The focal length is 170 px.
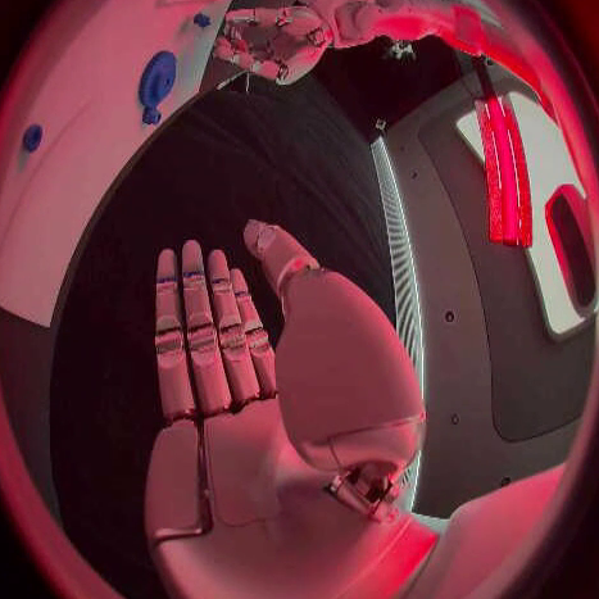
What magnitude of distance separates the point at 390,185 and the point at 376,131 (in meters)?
0.902

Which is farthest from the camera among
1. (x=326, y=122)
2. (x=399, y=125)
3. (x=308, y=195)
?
(x=399, y=125)

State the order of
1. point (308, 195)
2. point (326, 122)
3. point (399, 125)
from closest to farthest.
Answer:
point (308, 195), point (326, 122), point (399, 125)

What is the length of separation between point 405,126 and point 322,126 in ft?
5.000

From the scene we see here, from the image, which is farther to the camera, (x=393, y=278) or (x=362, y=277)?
(x=393, y=278)

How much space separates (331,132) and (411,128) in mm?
1377

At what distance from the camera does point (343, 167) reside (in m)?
1.359

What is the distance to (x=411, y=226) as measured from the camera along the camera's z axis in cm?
167.1

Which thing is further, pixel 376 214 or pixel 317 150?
pixel 376 214

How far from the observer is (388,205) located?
6.221ft

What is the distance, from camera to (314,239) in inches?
37.64

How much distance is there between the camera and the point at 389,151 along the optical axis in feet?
6.393

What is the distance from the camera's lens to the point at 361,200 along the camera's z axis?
1.468 m

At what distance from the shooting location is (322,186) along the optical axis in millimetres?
1089

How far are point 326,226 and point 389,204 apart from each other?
1402 millimetres

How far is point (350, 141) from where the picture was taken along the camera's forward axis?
5.412ft

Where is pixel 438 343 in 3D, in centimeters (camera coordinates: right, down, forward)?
(131.3, 33.3, 132.3)

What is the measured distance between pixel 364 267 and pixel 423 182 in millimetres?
1302

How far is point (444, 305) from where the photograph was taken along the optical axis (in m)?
1.307

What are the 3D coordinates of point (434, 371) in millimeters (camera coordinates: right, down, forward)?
(1279, 547, 1308)

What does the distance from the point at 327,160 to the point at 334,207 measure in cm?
36.9

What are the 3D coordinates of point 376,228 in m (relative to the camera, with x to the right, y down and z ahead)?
(0.783, -0.568, 1.601)
